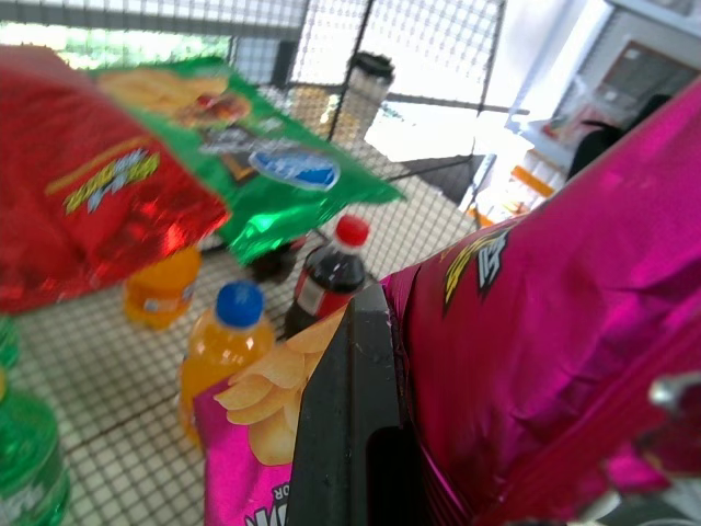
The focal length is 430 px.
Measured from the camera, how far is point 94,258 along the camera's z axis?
156 millimetres

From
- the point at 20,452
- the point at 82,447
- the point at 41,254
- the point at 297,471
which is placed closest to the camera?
the point at 297,471

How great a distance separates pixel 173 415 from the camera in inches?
13.64

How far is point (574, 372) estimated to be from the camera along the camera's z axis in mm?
64

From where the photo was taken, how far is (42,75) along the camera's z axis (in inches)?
7.64

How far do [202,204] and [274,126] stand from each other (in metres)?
0.118

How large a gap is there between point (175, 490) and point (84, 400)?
101 millimetres

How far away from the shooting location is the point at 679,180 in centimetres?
6.3

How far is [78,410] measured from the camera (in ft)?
1.065

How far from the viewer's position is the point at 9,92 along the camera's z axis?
0.599 feet

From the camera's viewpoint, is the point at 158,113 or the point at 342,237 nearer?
the point at 158,113

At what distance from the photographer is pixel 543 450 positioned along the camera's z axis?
0.062m

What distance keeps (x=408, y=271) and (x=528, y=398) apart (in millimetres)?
38

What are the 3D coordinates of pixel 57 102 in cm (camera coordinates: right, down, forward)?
(-12.8, -7.1, 18.6)

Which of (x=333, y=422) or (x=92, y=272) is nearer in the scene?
(x=333, y=422)

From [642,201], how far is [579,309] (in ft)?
0.063

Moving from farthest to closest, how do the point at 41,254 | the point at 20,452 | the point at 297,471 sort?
1. the point at 20,452
2. the point at 41,254
3. the point at 297,471

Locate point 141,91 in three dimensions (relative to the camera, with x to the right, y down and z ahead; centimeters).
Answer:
(-12.2, -10.1, 24.9)

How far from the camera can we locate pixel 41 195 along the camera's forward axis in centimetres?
16.0

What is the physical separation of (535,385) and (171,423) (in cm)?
34.2

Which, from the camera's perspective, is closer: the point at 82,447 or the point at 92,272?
the point at 92,272

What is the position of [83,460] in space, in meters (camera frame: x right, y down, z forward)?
(-0.190, 0.138, 0.303)
